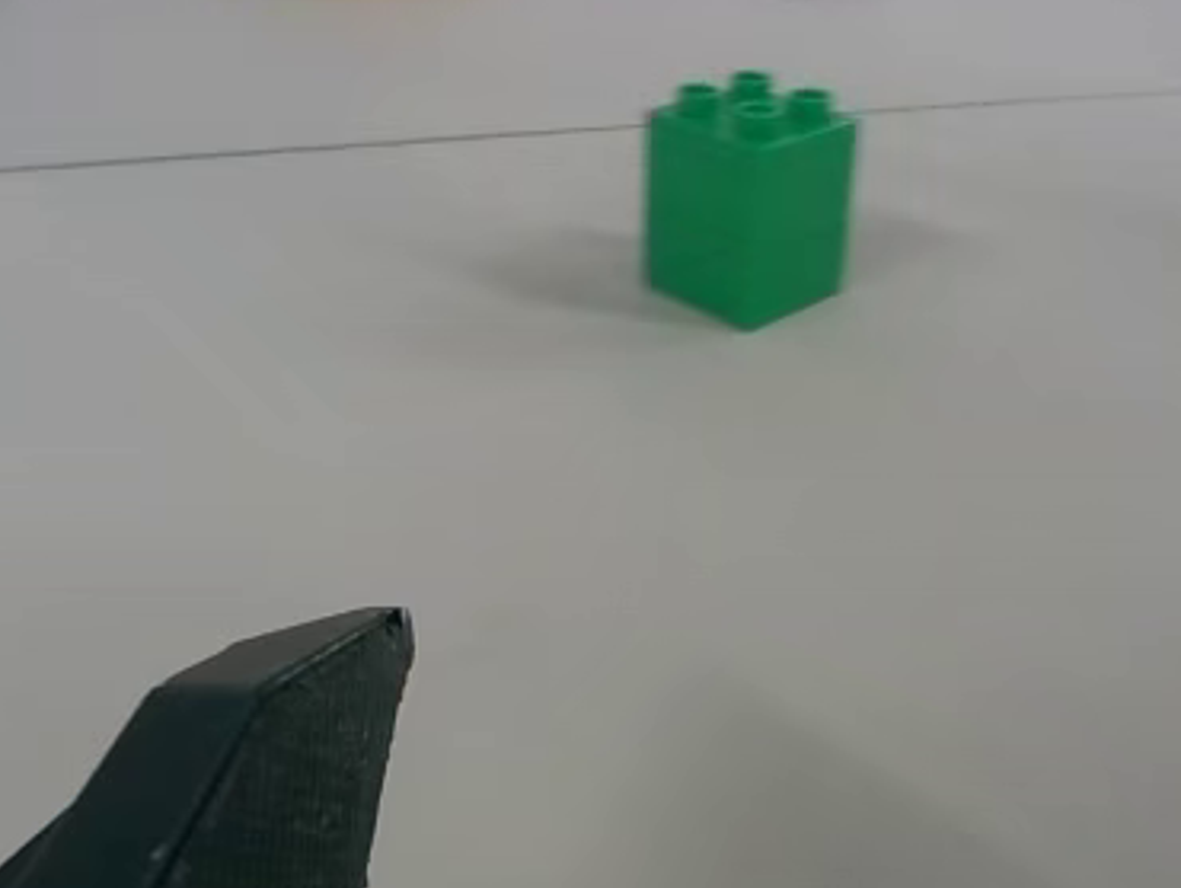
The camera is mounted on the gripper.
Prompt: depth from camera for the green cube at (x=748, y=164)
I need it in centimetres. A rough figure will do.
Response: 24 centimetres, roughly.

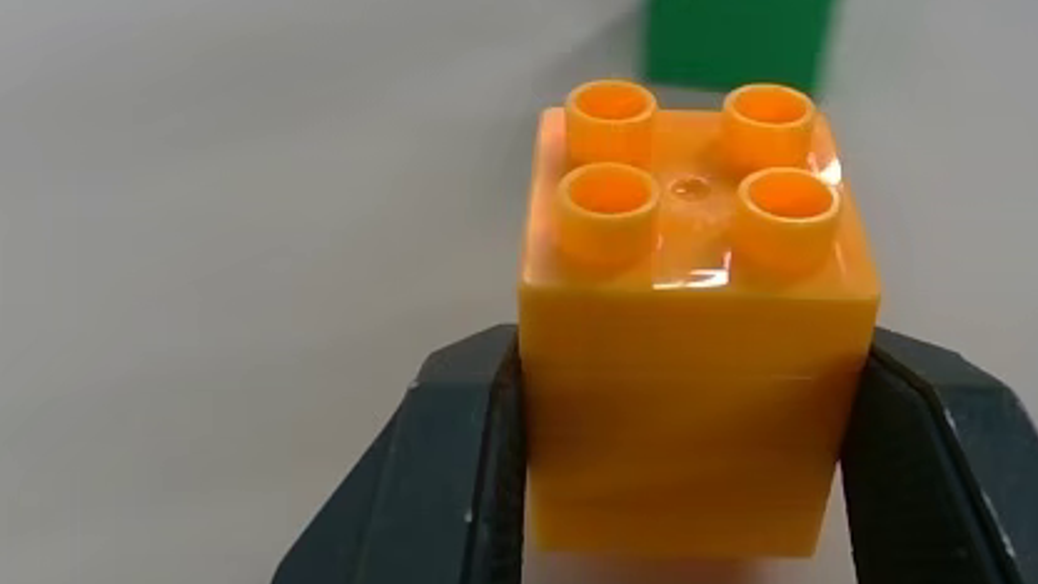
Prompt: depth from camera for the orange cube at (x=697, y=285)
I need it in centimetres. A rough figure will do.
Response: 8 centimetres, roughly.

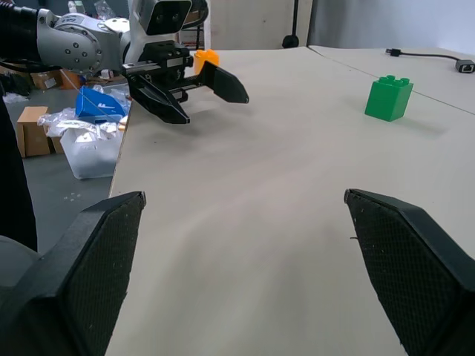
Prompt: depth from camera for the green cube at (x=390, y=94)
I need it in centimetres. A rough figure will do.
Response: 31 centimetres, roughly.

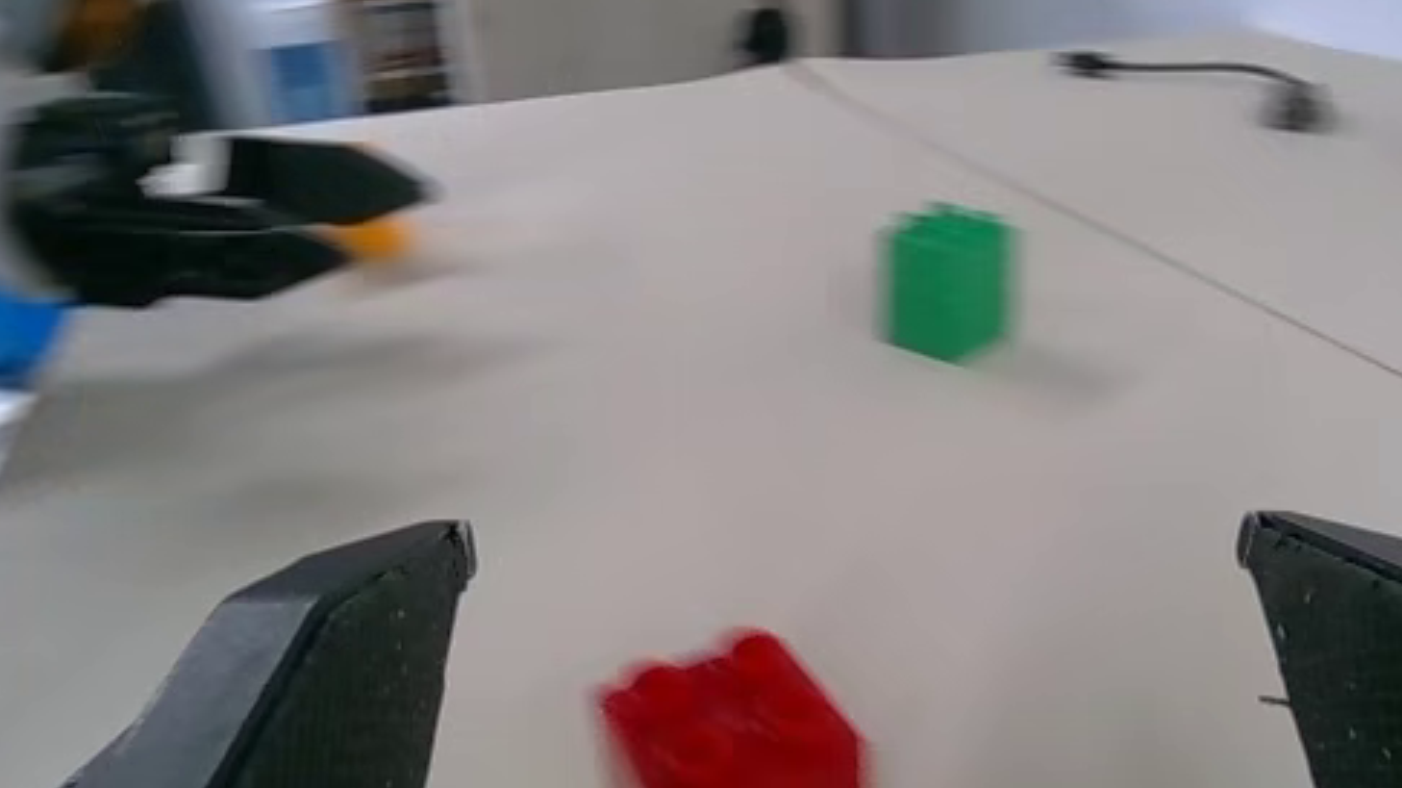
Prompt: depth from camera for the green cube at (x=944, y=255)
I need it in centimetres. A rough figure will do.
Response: 36 centimetres, roughly.

